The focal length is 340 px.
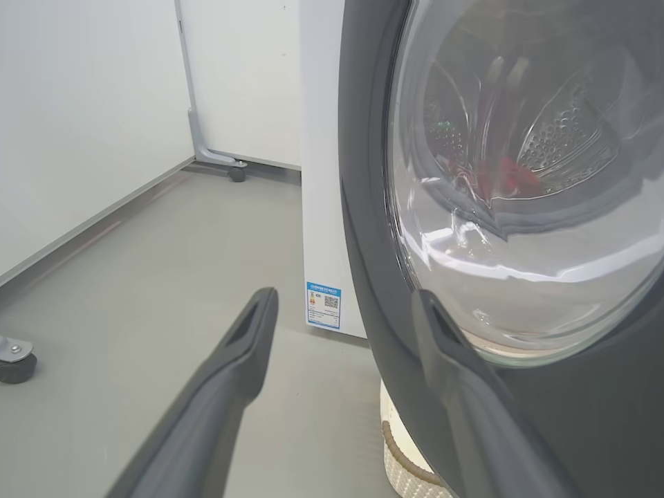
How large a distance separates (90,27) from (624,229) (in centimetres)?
103.7

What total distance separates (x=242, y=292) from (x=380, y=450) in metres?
0.418

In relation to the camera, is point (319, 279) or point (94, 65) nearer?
point (319, 279)

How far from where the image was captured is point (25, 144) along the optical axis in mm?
646

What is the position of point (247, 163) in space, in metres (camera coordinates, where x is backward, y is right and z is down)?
(-1.146, -0.283, -0.285)

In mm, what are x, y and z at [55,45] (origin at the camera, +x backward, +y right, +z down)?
(-652, -543, -401)

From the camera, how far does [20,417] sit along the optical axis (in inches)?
20.03

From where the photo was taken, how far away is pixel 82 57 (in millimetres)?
709

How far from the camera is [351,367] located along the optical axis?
23.97 inches

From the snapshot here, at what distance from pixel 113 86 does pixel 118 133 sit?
11.0 cm

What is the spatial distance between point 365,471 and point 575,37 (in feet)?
1.966

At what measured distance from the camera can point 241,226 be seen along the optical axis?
3.131 feet

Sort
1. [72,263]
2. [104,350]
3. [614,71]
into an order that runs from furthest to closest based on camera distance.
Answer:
[72,263]
[104,350]
[614,71]

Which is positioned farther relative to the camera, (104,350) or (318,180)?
(104,350)

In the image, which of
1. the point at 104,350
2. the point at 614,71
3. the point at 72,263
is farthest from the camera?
the point at 72,263

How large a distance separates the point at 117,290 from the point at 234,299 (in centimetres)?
25.3

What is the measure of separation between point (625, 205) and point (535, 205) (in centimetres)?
10.0

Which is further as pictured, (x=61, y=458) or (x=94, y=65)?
(x=94, y=65)

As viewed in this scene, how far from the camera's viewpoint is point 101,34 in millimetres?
734

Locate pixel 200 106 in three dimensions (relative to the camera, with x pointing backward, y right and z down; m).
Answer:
(-1.058, -0.410, -0.444)

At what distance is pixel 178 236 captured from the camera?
90.7 cm

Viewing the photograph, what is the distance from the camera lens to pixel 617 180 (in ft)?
1.228

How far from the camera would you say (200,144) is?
1.133m
